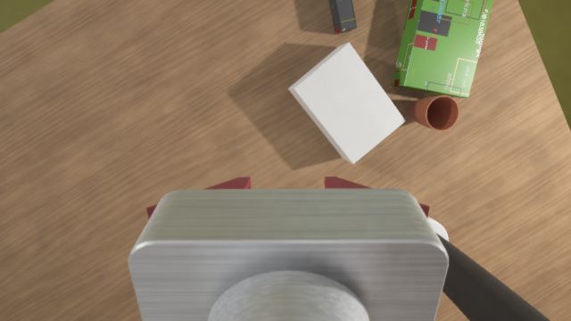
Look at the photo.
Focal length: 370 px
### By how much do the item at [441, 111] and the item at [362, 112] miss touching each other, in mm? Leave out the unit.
21

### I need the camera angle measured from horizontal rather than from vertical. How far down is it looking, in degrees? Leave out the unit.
77

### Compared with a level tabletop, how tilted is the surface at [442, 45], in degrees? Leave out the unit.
0

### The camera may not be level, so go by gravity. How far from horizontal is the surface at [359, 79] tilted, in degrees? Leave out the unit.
0

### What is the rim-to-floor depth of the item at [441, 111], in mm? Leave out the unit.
68

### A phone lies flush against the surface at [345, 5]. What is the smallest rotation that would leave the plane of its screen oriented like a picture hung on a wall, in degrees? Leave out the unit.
90

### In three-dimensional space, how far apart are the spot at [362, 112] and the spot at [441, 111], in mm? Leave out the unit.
128

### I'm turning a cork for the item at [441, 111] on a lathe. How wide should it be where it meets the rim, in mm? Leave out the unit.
46

